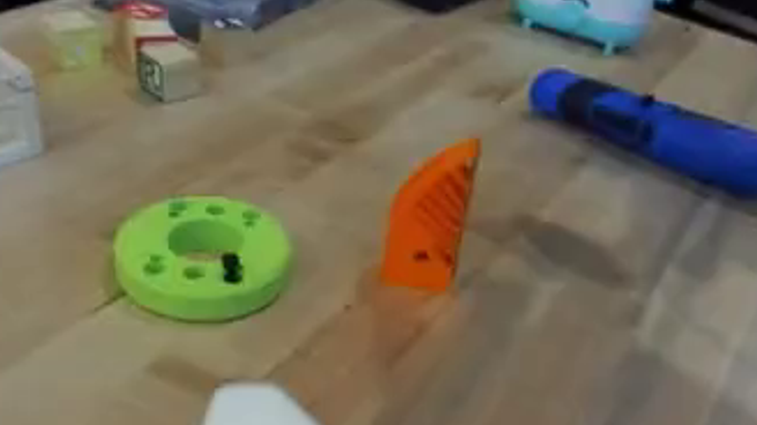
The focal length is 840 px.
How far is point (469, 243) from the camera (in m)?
0.51
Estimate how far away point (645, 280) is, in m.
0.51
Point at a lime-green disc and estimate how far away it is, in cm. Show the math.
Location: (181, 278)
Endpoints: (116, 258), (289, 258)
Size in pixels = 289 - 116 = 173 px
True size ~ 8.4 cm
Depth = focal length * true size / size in pixels = 840 * 8.4 / 173 = 40.8 cm
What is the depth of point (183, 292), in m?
0.40
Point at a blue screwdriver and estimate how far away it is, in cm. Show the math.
Location: (714, 151)
Endpoints: (667, 164), (687, 112)
Size in pixels = sqrt((687 - 667)**2 + (164 - 112)**2) = 56 px
True size ~ 3.9 cm
Depth = focal length * true size / size in pixels = 840 * 3.9 / 56 = 58.5 cm
